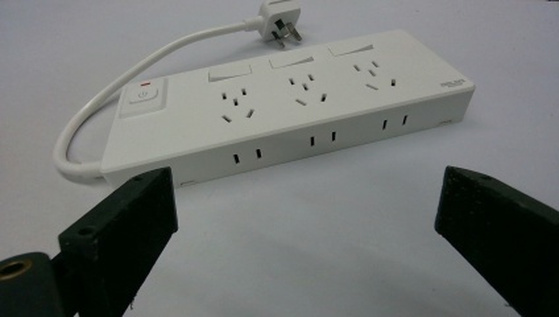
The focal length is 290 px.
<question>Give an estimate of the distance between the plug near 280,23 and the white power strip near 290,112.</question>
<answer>0.134 m.</answer>
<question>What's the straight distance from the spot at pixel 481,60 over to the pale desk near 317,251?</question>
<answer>0.207 m.</answer>
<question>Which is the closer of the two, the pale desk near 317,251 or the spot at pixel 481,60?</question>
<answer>The pale desk near 317,251.</answer>
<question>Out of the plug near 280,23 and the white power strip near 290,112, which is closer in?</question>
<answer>The white power strip.</answer>
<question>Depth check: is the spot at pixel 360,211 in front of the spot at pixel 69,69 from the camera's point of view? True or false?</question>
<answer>True.</answer>
